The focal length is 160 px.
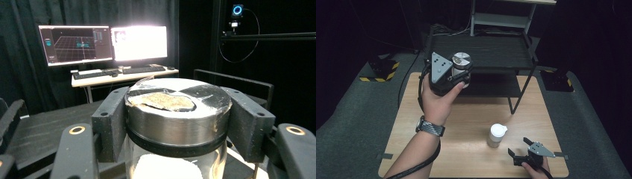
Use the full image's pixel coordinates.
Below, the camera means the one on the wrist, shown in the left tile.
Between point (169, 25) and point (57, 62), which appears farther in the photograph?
point (169, 25)

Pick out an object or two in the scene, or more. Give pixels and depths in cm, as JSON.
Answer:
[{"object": "lid", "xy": [178, 108], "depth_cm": 7.3}]

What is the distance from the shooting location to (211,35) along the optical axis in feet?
4.539

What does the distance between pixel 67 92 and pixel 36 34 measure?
686 millimetres

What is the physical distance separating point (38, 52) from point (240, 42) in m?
1.991

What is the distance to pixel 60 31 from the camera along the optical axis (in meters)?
1.609

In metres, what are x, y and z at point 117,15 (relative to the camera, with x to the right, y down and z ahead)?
(-0.500, -0.932, 2.017)

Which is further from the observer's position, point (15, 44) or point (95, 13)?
point (95, 13)

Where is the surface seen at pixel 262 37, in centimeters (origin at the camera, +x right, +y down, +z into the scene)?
(69.2, -34.7, 106.9)

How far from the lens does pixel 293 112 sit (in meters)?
1.019

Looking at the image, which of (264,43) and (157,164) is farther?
(264,43)

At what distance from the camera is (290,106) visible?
1028 mm

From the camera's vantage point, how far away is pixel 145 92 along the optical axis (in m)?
0.087

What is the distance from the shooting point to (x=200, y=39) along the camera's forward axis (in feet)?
4.449

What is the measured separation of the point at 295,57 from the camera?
38.13 inches

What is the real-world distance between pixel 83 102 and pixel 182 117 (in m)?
2.163

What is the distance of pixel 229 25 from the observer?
4.304ft

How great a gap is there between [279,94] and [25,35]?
2327mm
